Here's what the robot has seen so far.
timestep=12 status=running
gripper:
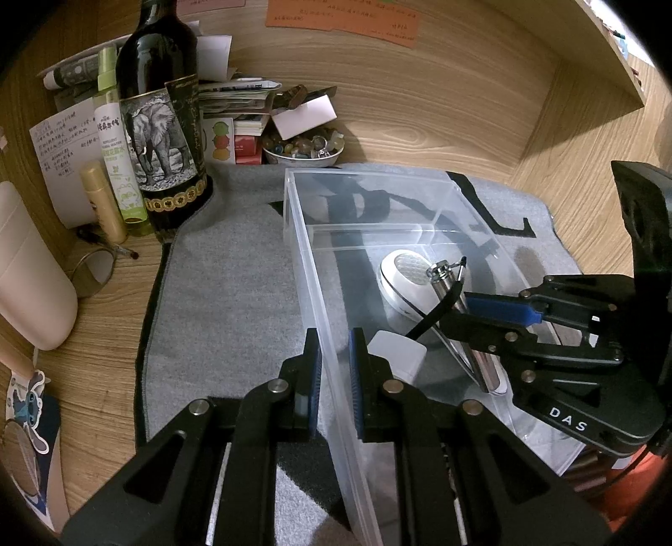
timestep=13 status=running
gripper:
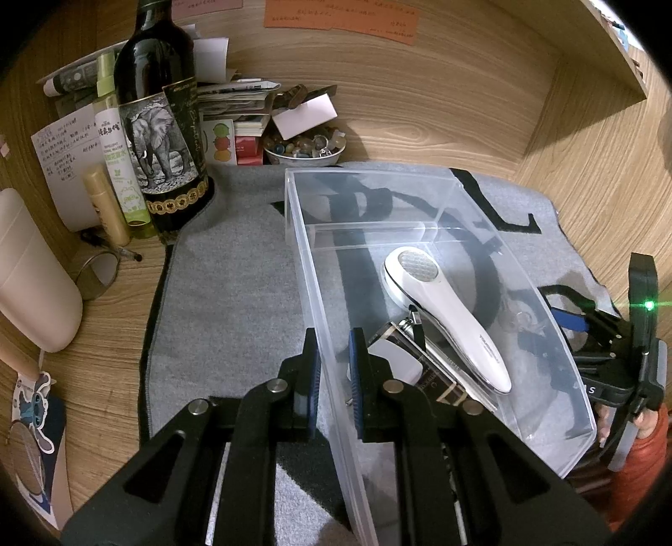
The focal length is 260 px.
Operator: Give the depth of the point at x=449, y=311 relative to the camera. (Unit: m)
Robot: approximately 0.177 metres
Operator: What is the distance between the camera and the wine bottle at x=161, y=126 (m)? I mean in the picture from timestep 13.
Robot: approximately 0.134 metres
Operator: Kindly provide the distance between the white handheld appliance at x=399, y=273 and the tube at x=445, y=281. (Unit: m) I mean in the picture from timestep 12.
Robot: approximately 0.041 metres
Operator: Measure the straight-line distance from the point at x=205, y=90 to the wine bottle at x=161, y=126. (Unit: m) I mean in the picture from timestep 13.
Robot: approximately 0.092 metres
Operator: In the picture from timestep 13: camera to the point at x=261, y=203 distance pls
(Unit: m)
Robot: approximately 0.257 metres
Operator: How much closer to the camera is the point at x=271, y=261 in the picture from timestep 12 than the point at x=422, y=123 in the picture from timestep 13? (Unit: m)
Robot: 0.137 metres
